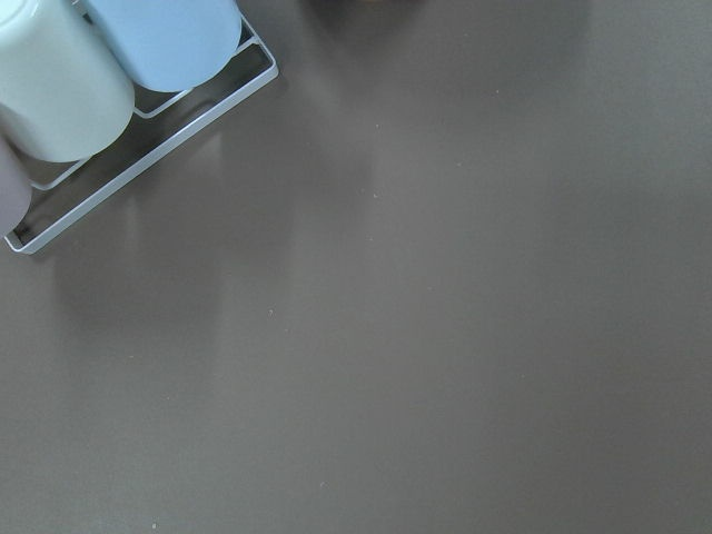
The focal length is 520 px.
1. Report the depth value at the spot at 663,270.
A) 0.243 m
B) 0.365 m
B
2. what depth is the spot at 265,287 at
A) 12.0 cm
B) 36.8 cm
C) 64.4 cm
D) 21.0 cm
B
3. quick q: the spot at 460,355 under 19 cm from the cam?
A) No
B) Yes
A
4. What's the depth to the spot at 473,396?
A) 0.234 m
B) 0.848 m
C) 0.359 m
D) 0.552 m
C
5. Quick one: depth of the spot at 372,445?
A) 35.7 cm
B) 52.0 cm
A
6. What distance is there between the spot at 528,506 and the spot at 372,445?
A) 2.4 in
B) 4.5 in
B
